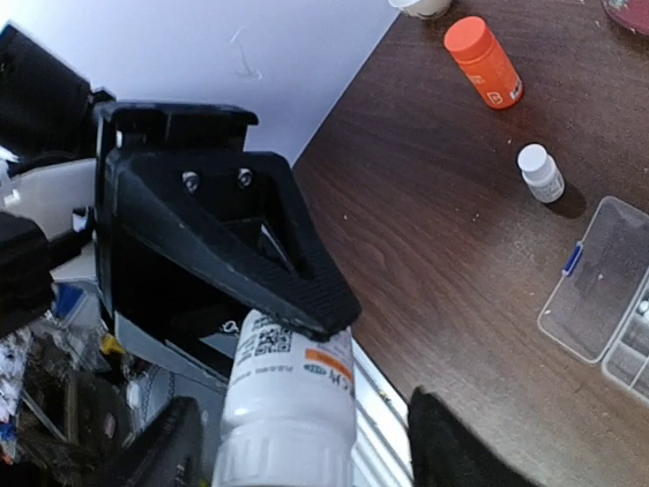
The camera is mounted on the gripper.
Which edge of the image, left or right, is the gripper closer to than the small white bottle near (542, 175) is? -> left
To move the ribbed white cap near (262, 455) onto the spot of the small white bottle near (542, 175) by the shortest path, which way does it go in the image, right or left? -> right
Which of the ribbed white cap near (262, 455) or the small white bottle near (542, 175) survives longer if the picture is cropped downward from its top? -> the ribbed white cap
